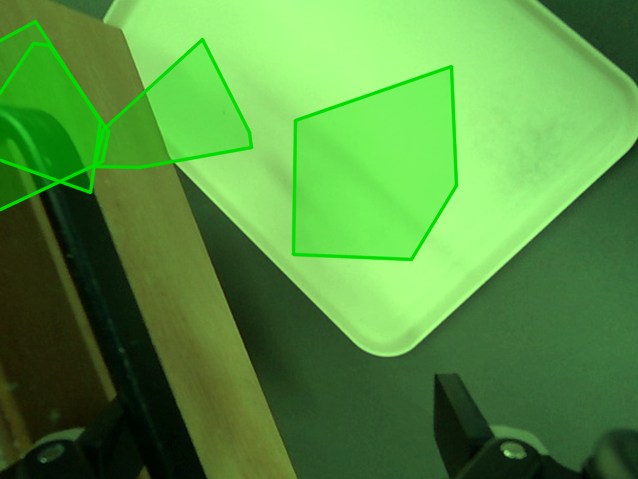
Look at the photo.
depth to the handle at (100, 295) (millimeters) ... 112
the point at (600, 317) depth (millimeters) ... 330
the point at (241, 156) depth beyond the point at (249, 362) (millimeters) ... 183
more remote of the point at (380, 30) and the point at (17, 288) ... point at (380, 30)
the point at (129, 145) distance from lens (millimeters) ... 190
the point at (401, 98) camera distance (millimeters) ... 342
